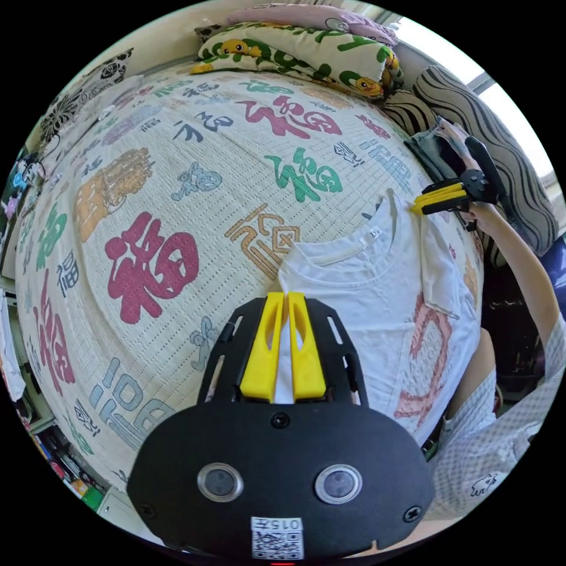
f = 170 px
Distance of the point at (162,303) from the lens? Round it.
around 16cm
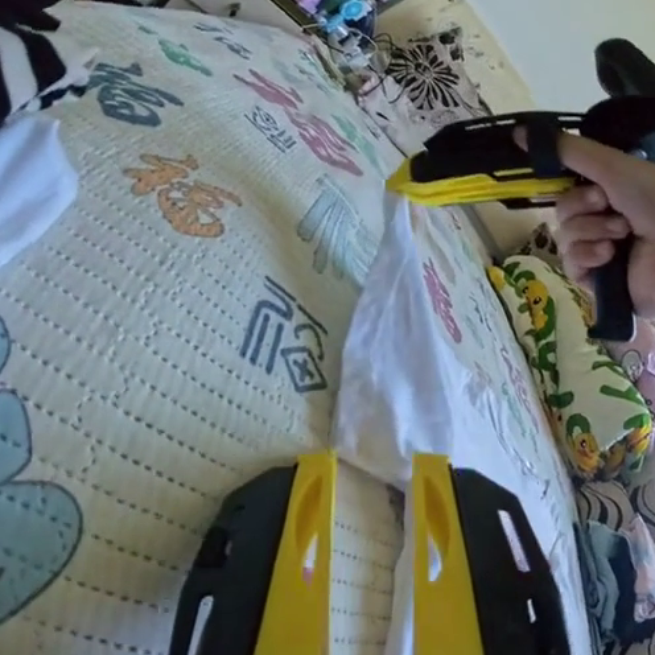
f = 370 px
Distance of the point at (308,197) from the lens? Round it.
around 33cm
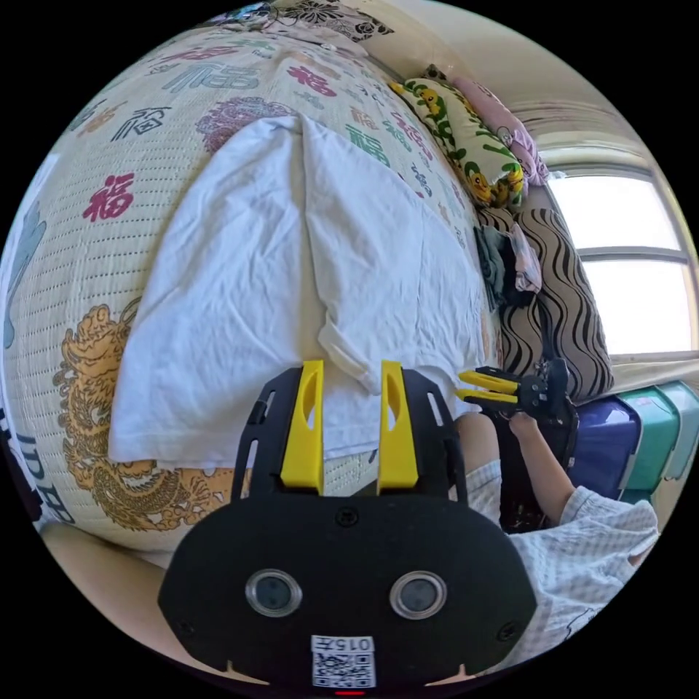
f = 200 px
Distance of the point at (310,257) from the lens? Round it.
around 17cm
